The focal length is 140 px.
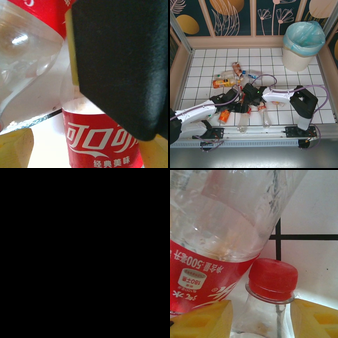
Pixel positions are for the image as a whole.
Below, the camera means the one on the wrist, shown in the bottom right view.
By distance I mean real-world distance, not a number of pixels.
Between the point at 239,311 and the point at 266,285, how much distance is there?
6.5cm

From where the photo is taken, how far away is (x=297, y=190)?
9.0 centimetres

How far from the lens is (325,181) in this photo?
8.3 cm

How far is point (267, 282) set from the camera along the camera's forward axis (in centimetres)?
8.8

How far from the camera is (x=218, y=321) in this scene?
0.067 meters

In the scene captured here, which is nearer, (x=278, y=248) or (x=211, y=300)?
(x=211, y=300)

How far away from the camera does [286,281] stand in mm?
88

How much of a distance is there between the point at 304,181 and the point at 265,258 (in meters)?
0.058

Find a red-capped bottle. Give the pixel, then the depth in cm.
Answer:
(272,278), 8.8 cm

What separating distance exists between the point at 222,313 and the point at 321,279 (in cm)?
7.2

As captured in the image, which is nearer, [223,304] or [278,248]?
[223,304]

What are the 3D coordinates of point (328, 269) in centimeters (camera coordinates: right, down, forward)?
(5.2, 1.1, 9.5)

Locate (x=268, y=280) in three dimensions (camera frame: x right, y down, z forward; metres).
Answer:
(0.009, 0.017, 0.088)

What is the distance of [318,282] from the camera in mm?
100

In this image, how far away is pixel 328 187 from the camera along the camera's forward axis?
0.272ft

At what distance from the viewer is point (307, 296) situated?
106mm

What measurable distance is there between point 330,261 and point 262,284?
5.0 cm

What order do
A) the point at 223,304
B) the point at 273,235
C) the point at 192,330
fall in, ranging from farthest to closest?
the point at 273,235 → the point at 223,304 → the point at 192,330
